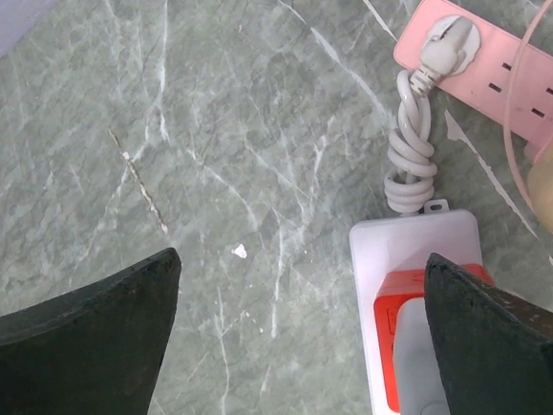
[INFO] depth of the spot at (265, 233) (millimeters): 313
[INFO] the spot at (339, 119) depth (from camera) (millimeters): 291
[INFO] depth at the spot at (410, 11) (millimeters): 271
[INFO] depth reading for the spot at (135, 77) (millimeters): 349
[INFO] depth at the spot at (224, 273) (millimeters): 326
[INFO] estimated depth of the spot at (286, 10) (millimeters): 302
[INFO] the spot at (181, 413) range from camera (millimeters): 344
